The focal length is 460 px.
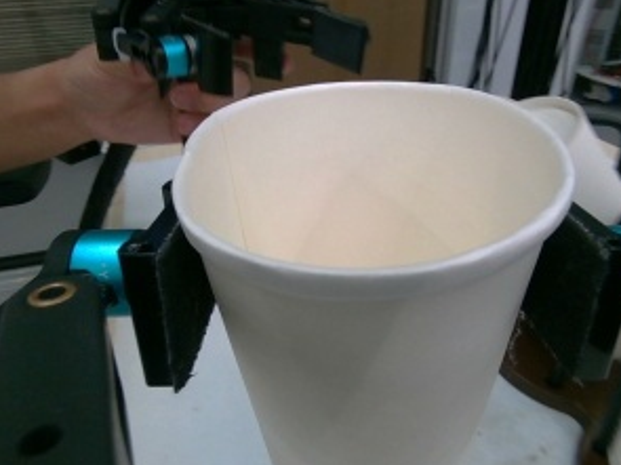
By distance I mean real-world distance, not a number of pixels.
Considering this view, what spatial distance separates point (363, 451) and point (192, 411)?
0.638ft

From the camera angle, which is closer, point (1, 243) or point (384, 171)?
point (384, 171)

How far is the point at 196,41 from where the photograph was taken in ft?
0.583

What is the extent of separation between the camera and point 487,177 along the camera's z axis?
9.6cm

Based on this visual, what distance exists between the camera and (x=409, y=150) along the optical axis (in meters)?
0.106

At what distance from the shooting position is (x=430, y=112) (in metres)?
0.100

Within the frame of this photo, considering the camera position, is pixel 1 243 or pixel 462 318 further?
pixel 1 243

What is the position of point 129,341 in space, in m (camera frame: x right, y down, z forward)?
(-0.117, 0.071, 0.302)

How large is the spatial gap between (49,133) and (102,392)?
1.033 feet

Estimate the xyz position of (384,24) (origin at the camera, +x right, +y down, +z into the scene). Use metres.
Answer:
(0.308, -0.869, 1.878)

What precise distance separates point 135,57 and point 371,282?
0.169 m

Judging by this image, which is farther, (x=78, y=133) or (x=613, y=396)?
(x=78, y=133)

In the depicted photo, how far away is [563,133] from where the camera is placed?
190 mm

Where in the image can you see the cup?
[373, 257]

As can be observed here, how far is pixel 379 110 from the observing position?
0.342 ft

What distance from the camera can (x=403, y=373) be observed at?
0.070m

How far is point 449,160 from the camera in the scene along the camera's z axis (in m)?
0.102

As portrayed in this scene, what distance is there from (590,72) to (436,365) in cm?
306.7
